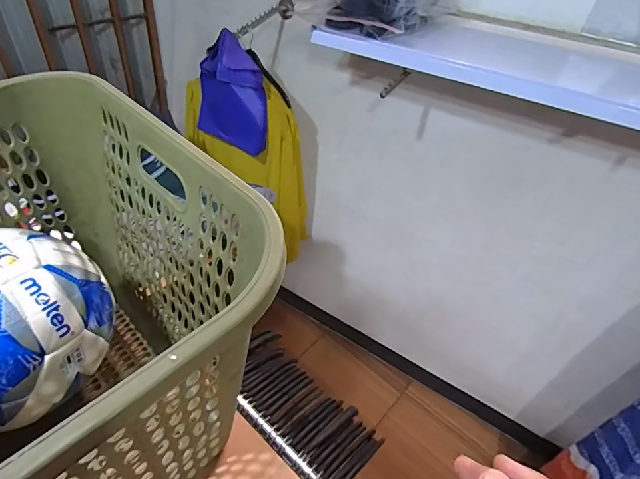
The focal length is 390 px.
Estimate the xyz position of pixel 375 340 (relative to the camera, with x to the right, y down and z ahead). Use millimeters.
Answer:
(221, 408, 1606)

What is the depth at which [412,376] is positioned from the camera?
1588 millimetres

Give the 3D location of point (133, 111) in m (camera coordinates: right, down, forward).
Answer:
(-0.183, -0.125, 0.374)

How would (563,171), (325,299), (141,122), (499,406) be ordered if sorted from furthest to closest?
1. (325,299)
2. (499,406)
3. (563,171)
4. (141,122)

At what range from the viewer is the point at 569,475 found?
3.720 feet

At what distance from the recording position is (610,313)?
117.1 centimetres

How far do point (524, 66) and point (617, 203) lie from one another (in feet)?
1.438

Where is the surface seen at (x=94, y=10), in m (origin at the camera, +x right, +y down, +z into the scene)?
(-0.933, -0.949, 1.569)

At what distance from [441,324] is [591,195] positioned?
622mm

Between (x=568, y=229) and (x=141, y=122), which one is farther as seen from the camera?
(x=568, y=229)

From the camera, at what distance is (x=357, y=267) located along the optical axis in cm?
156.9

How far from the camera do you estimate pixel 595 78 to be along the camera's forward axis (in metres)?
1.031

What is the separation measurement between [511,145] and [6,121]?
116.5cm

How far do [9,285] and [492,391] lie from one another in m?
1.465

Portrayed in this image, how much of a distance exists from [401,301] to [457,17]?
0.945 m

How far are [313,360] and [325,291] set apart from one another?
0.301 meters

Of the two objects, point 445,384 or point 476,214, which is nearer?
point 476,214

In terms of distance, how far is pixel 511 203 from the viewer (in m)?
1.218

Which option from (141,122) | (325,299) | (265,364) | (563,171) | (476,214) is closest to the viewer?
(141,122)

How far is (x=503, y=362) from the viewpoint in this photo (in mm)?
1354

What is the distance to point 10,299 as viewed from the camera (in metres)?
0.339

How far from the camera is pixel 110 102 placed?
0.405 metres

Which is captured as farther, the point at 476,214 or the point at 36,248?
the point at 476,214
